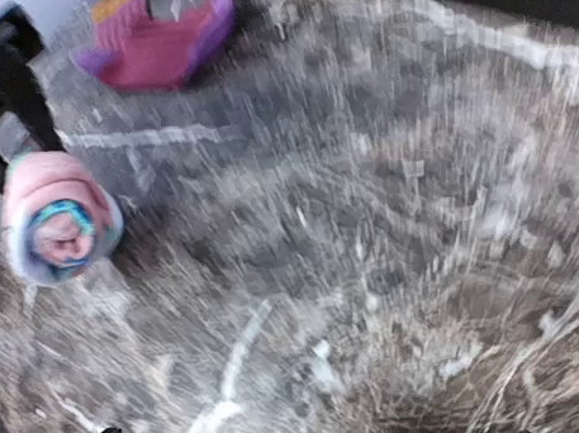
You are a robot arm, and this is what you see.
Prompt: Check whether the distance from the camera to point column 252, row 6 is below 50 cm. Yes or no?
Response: Yes.

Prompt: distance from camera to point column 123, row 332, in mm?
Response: Looks like 203 mm.

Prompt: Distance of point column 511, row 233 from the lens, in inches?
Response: Its depth is about 5.3 in.

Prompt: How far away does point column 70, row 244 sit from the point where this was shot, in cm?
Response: It's roughly 17.0 cm from the lens.

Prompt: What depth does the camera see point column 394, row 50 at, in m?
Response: Estimated at 0.199 m.

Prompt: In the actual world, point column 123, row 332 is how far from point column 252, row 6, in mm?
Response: Somewhere around 230 mm.

